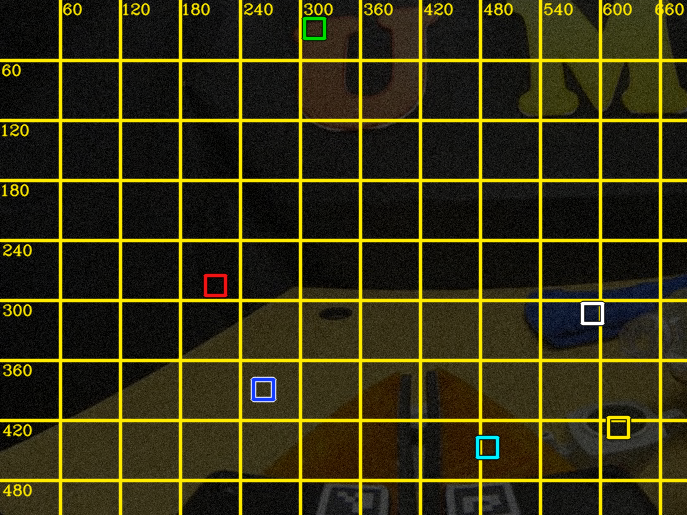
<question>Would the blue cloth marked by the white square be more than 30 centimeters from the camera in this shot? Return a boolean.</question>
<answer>true</answer>
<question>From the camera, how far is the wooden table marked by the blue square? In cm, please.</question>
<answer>40 centimeters</answer>
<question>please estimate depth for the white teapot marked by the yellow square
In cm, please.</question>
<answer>18 centimeters</answer>
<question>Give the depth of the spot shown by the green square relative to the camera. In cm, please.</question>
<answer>74 centimeters</answer>
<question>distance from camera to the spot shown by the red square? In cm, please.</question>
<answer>89 centimeters</answer>
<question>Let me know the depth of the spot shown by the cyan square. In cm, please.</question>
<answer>9 centimeters</answer>
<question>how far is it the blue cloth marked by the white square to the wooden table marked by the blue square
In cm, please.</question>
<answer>40 centimeters</answer>
